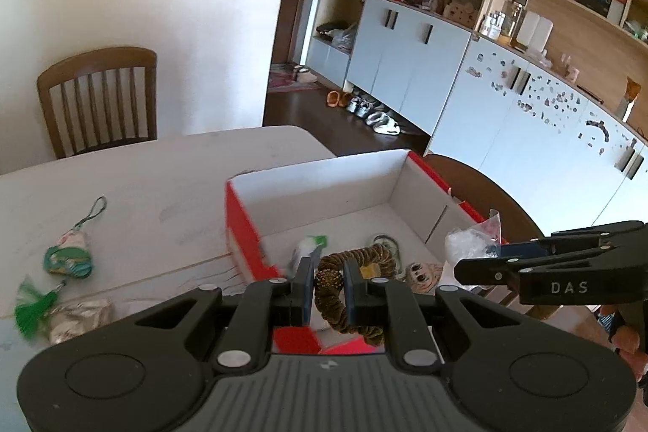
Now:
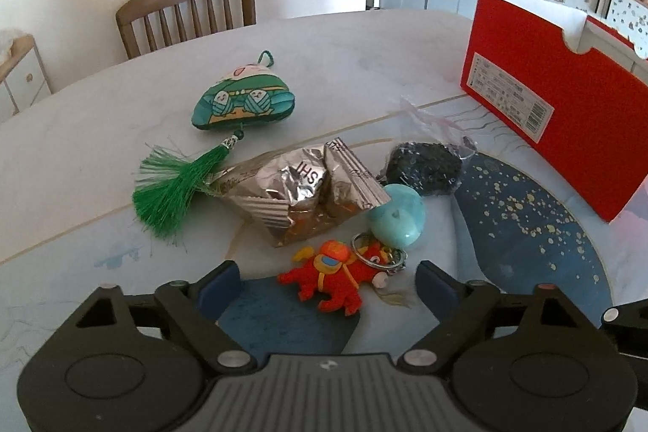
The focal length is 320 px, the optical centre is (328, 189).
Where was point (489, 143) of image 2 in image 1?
hidden
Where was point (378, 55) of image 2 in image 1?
[181, 204]
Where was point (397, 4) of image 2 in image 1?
[321, 64]
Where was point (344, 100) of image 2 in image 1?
[132, 258]
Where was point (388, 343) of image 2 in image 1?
hidden
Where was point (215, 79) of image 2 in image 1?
[66, 218]
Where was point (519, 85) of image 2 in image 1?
[247, 265]
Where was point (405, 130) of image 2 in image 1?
[159, 291]
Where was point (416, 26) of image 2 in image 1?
[242, 156]
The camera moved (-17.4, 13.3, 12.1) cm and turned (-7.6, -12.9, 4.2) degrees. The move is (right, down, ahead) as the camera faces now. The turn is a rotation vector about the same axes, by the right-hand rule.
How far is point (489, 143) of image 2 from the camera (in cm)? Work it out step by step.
Same point in image 1: hidden, so can't triangulate
Estimated depth ≈ 24.5 cm
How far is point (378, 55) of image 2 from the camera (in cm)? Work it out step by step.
Same point in image 1: (181, 204)
Lens distortion: too large to triangulate
Estimated depth ≈ 35.4 cm
